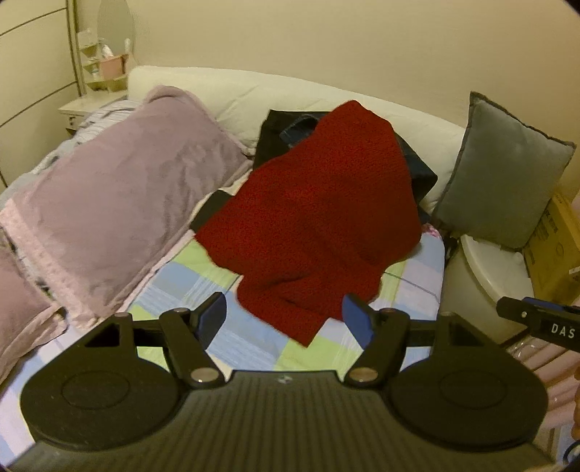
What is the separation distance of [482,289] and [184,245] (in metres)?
0.807

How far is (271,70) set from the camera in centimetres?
88.7

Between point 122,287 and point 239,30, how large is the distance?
38.00 inches

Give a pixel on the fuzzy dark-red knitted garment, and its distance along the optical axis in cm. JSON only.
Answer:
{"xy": [319, 214], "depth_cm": 56.3}

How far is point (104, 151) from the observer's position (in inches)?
23.96

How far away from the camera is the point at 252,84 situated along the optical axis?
79.4cm

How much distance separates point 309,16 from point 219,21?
14.94 inches

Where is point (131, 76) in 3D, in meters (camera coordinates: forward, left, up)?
(1.021, 0.755, 0.784)

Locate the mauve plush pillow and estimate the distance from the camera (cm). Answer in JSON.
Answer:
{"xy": [120, 203], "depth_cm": 58.4}

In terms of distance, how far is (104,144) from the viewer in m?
0.618

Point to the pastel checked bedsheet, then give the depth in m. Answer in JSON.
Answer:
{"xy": [189, 287], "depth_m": 0.573}

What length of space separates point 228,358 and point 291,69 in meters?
0.925

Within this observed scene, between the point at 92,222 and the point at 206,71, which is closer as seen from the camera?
the point at 92,222

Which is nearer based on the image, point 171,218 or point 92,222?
point 92,222

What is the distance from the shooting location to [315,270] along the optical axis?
22.02 inches

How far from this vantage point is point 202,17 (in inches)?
32.20

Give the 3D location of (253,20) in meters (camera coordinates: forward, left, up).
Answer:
(0.772, 0.111, 0.791)

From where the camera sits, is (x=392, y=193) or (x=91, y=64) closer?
(x=392, y=193)

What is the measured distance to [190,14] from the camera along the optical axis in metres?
0.821

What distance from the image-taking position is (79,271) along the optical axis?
0.472m
